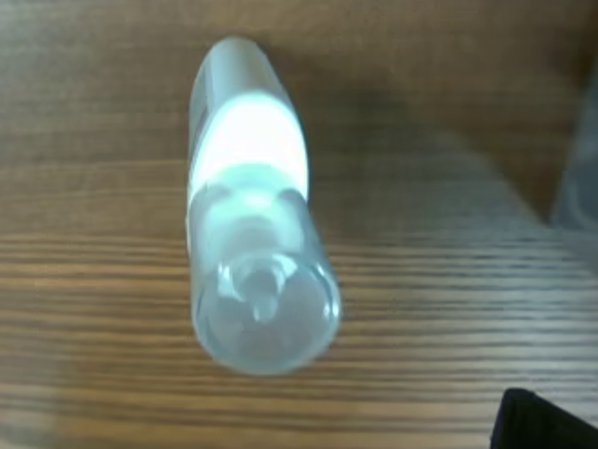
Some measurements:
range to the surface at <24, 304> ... 27.1 cm
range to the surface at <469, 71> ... 24.8 cm
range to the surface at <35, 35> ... 21.8 cm
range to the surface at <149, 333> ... 28.7 cm
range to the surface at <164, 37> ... 22.5 cm
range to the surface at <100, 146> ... 24.1 cm
